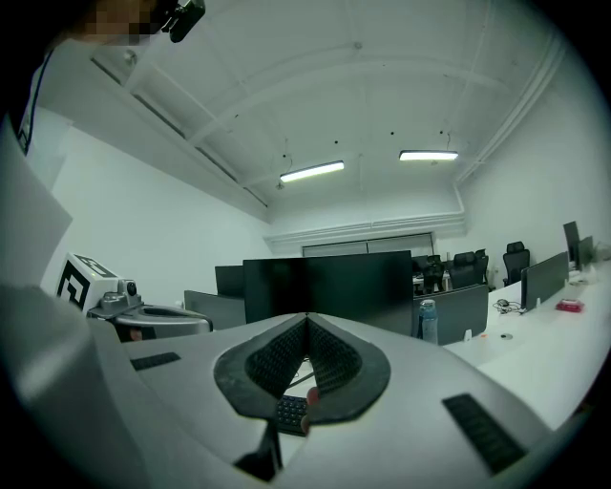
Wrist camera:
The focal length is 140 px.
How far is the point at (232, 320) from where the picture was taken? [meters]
It's roughly 0.782 m from the lens.
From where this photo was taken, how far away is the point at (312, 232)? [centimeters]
Somewhere near 362.2 cm.
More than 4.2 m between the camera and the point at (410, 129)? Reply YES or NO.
NO
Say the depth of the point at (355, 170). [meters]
Roughly 3.065 m from the viewpoint.
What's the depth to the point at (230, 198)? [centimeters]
Estimated at 287.3 cm.
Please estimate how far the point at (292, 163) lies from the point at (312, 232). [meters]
Approximately 1.706 m.
